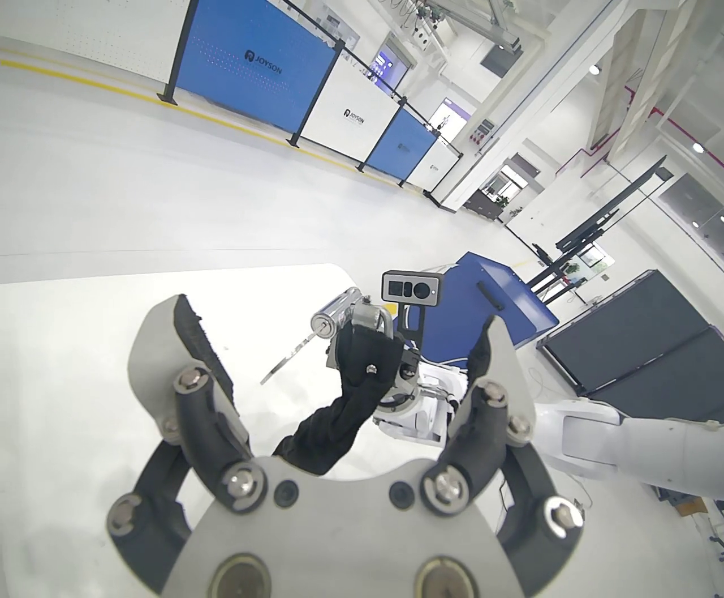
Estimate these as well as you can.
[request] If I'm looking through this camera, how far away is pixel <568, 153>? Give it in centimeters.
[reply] I'd say 515.5 centimeters.
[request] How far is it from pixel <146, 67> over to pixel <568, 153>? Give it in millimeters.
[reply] Approximately 6950 millimeters.
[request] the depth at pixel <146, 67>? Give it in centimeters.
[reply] That's 193.8 centimeters.
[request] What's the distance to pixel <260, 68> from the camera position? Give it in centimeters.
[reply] 243.7 centimeters.
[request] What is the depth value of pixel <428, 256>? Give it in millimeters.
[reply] 3603 millimeters from the camera.
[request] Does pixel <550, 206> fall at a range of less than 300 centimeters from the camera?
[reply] No
